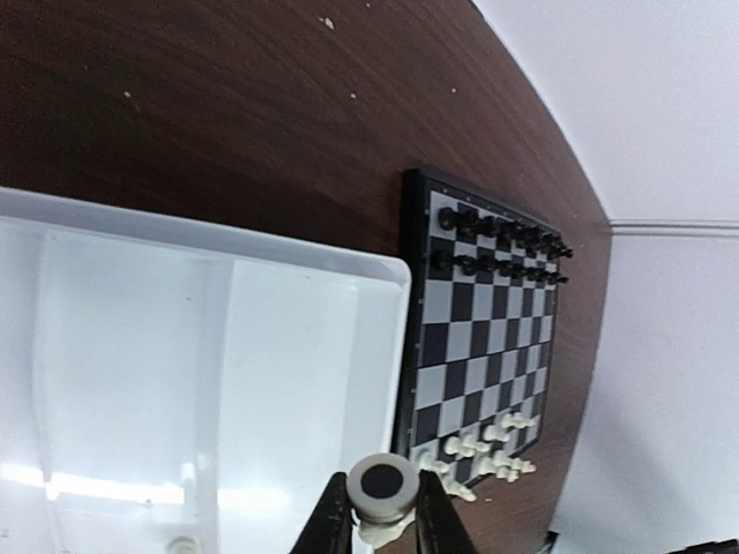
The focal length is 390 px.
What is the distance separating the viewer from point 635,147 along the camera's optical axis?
0.51 metres

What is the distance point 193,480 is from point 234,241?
13.0 cm

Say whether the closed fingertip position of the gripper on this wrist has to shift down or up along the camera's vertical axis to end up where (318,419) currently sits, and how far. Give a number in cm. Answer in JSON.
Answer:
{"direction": "down", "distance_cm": 2.8}

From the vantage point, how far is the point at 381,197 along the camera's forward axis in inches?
10.27

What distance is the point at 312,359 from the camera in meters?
0.23

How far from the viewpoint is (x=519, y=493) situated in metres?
0.48

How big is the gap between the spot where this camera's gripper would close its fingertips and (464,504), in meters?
0.35

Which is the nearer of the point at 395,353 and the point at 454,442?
the point at 395,353

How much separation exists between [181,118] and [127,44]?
0.05 m

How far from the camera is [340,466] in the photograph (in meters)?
0.24

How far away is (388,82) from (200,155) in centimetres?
15.4

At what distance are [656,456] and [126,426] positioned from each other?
0.85m

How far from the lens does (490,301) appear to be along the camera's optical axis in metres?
0.34

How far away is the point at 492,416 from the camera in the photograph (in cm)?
36.0

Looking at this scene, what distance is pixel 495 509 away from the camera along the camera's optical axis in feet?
1.43

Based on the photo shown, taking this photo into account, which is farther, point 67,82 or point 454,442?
point 454,442

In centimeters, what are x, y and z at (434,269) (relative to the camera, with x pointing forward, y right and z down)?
(28.0, 3.9, -1.4)

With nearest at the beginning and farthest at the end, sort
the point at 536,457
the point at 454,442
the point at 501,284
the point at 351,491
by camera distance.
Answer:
the point at 351,491, the point at 454,442, the point at 501,284, the point at 536,457

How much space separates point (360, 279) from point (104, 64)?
178 mm

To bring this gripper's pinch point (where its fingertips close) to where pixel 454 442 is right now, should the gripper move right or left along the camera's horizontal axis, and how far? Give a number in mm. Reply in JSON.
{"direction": "right", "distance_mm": 61}

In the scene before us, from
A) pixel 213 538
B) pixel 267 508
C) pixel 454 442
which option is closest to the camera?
pixel 213 538

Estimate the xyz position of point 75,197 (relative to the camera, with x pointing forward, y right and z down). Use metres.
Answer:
(0.133, -0.135, -0.040)

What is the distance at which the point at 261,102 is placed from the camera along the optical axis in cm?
19.3

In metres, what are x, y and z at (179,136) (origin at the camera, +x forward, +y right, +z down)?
(0.164, -0.099, -0.075)

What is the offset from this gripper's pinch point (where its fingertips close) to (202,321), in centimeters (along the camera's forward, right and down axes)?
(8.5, -8.9, -3.7)

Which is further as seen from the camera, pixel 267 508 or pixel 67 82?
pixel 267 508

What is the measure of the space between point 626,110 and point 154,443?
0.64 meters
